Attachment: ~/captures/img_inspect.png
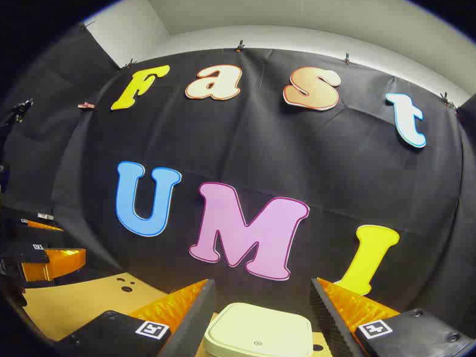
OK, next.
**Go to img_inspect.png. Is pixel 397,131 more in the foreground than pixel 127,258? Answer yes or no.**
yes

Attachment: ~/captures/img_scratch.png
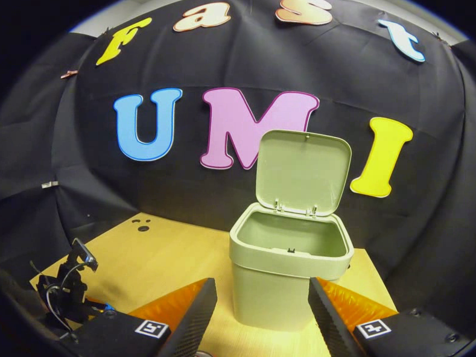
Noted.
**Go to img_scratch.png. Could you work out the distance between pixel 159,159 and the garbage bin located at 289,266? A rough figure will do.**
627 millimeters

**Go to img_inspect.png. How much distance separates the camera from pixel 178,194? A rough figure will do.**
641 millimeters

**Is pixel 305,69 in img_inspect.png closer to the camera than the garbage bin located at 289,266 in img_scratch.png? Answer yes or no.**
no

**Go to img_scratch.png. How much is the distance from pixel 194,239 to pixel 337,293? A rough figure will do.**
672 millimeters

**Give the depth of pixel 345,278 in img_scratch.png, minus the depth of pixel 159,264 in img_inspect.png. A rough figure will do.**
-183 millimeters

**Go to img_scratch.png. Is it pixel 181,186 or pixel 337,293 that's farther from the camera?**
pixel 181,186

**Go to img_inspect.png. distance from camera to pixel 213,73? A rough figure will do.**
686 millimeters

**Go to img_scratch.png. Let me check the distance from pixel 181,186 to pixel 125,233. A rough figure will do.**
346 millimeters

